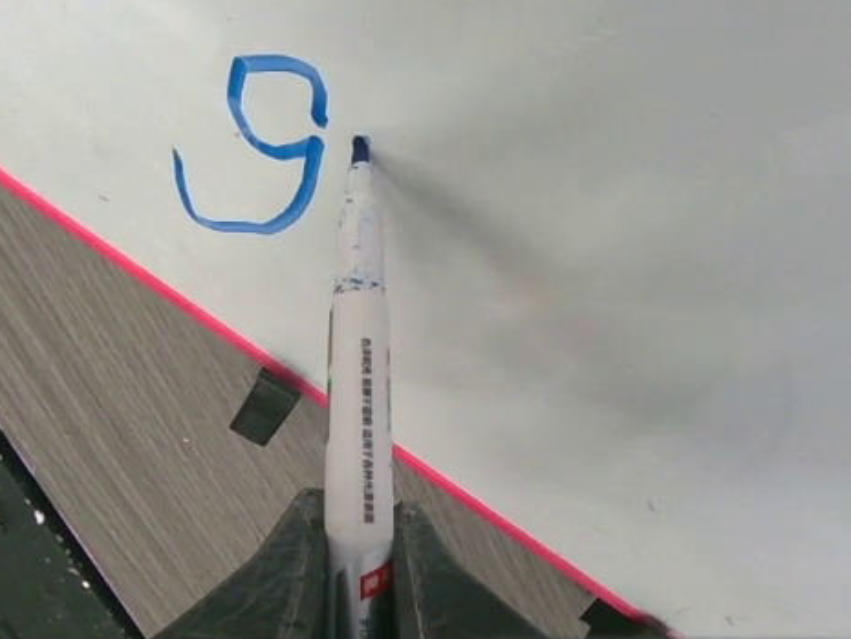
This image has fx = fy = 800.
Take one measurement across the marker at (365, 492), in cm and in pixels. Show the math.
Physical size ≈ 1.0 cm
Edge pixels: (324, 492), (392, 492)
Size in pixels = 392 − 324 = 68 px
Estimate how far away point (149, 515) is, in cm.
28.8
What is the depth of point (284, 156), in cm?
16.3
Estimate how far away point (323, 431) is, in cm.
27.4
